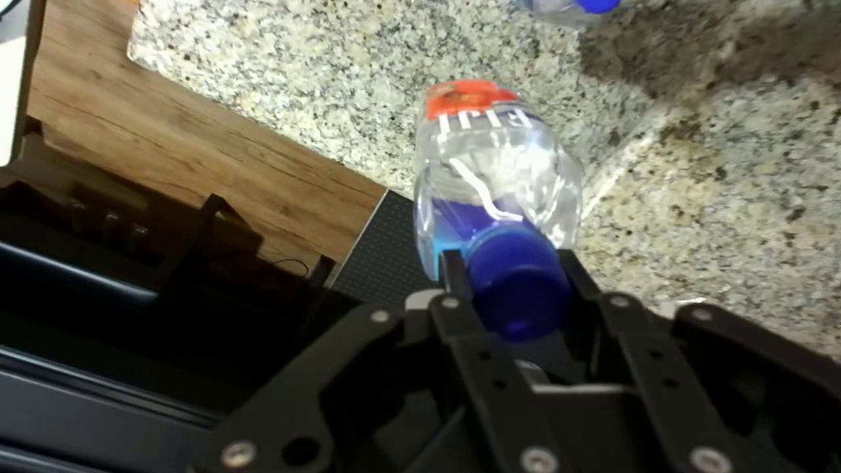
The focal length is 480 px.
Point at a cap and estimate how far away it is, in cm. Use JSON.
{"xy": [521, 284], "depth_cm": 14.2}
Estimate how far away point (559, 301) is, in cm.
14.6
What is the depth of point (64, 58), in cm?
132.2
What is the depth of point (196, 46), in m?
0.498
